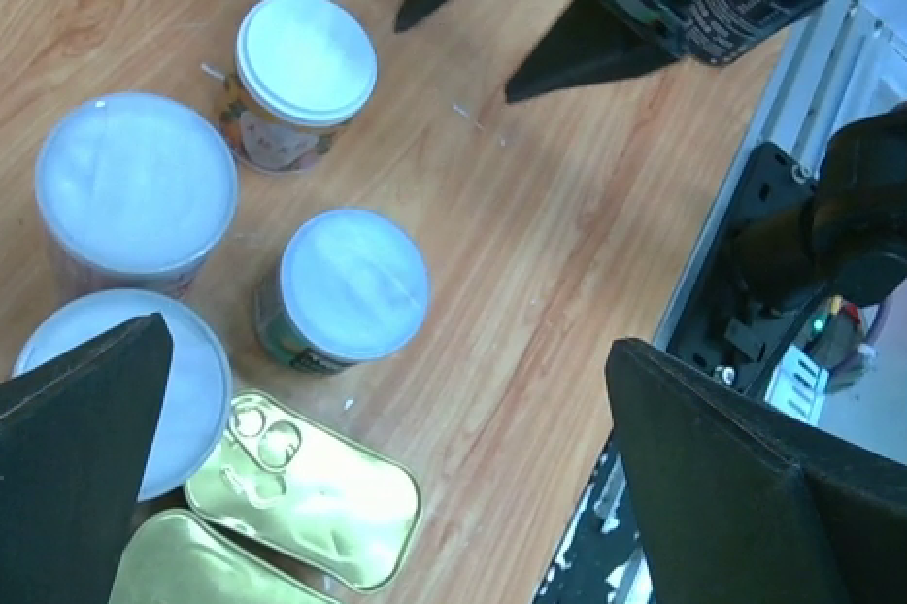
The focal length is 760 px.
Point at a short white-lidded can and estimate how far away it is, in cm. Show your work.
Pixel: (136, 177)
Edge pixels: (37, 198), (237, 191)
Size in pixels = √((237 − 37)² + (198 − 191)²) = 200 px
Physical size ≈ 6.5 cm
Depth = focal length × physical size / size in pixels = 760 × 6.5 / 200 = 24.7 cm
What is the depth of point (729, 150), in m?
0.538
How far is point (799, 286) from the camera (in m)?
0.452
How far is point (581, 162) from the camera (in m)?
0.486
